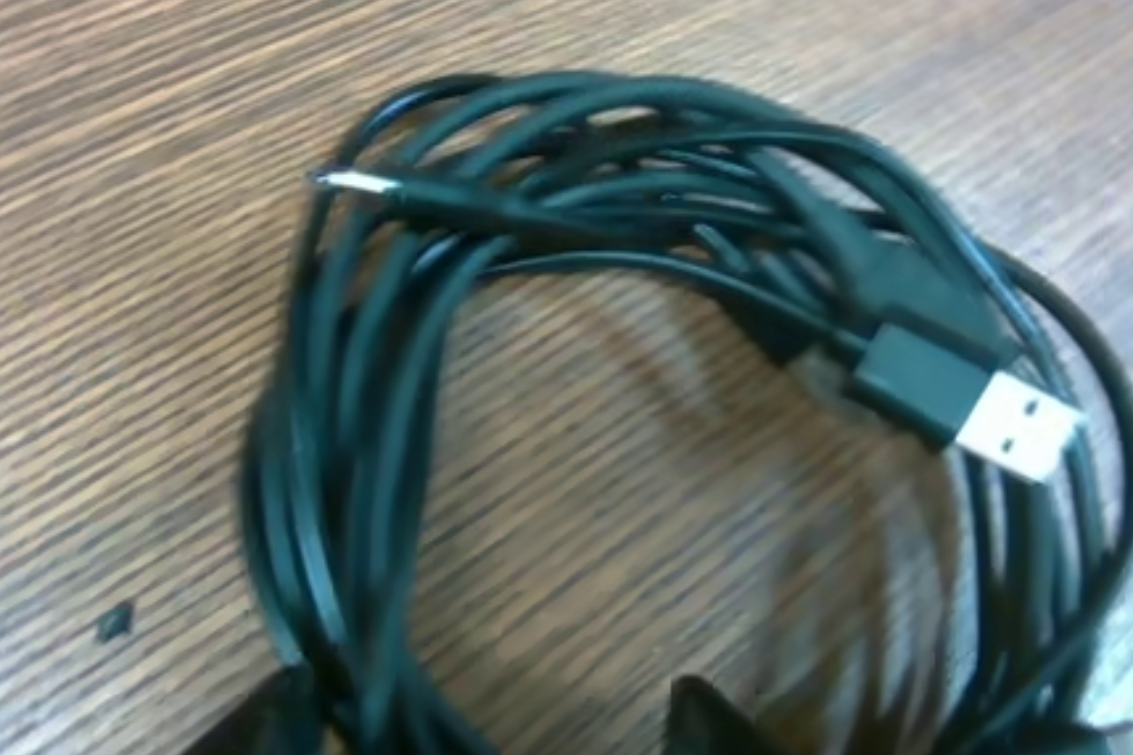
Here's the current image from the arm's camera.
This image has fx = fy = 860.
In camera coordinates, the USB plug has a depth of 0.108 m.
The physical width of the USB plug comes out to 0.011 m.
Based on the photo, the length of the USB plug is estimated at 0.028 m.
